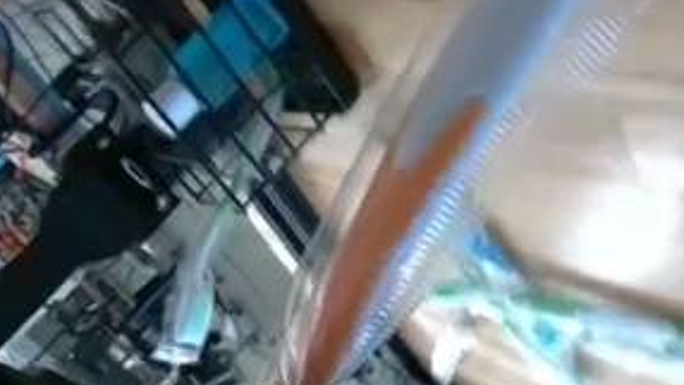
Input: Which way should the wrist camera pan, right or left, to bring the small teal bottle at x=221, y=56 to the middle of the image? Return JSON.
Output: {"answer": "left"}
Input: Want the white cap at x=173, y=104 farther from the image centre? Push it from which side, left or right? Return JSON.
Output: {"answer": "right"}
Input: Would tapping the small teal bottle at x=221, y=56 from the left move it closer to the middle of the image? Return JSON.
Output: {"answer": "yes"}
